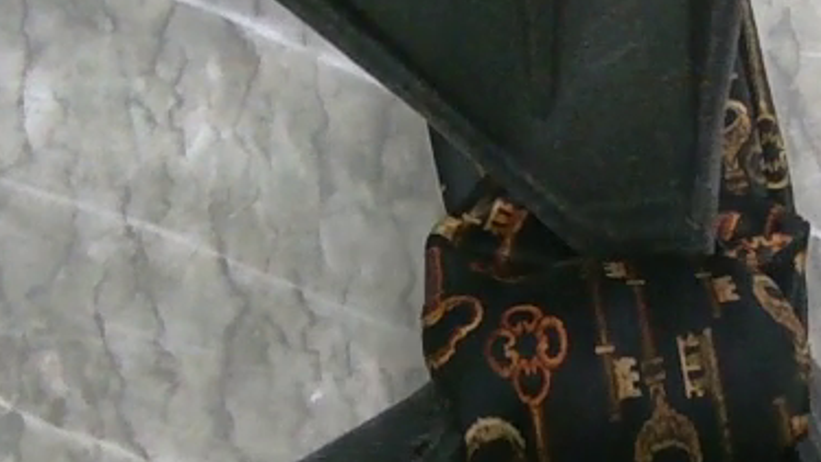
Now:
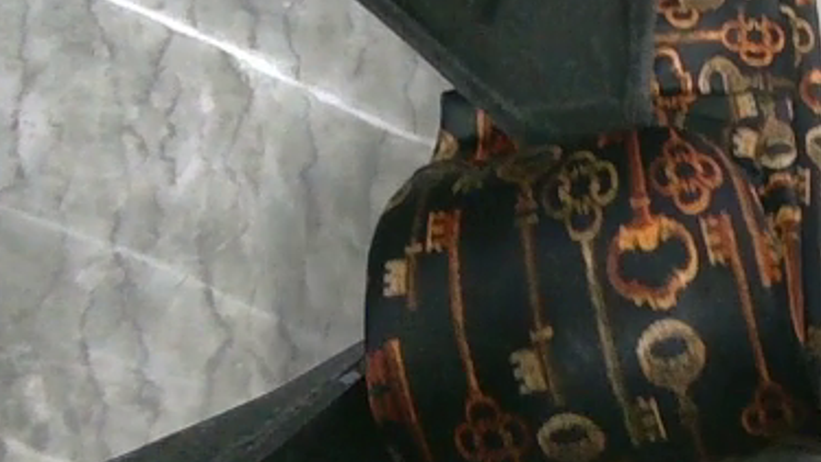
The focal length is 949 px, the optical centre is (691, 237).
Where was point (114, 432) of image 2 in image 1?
[133, 405]
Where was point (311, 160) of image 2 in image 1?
[322, 126]
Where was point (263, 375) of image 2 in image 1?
[281, 342]
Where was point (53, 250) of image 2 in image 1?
[64, 225]
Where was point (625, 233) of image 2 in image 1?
moved
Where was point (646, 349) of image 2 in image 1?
moved
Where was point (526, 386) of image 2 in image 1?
moved
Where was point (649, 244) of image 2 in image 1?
moved
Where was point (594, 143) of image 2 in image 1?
moved
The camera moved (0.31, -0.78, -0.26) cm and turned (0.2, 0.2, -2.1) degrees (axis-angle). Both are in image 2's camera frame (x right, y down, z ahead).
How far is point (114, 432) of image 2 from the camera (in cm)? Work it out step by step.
Match in image 1: (133, 405)
Lens distortion: small
Corrected for the turn = (133, 405) rotated by (-0.2, -0.2, 2.1) degrees = (122, 388)
Disparity in y = 388 − 432 = -44 px
Pixels from centre = 388 − 237 = 151 px
Depth = (focal length × move down − pixels from centre × move ahead) / disparity = (949 × (-0.78) − 151 × (-0.26)) / (-44) = (-740.22 − (-39.26)) / (-44) = -700.96 / (-44) = 15.9 cm
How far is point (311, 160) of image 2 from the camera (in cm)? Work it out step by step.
Match in image 1: (322, 126)
Lens distortion: small
Corrected for the turn = (322, 126) rotated by (-0.2, -0.2, 2.1) degrees = (323, 116)
Disparity in y = 116 − 160 = -44 px
Pixels from centre = 116 − 237 = -121 px
Depth = (focal length × move down − pixels from centre × move ahead) / disparity = (949 × (-0.78) − (-121) × (-0.26)) / (-44) = (-740.22 − 31.46) / (-44) = -771.68 / (-44) = 17.5 cm
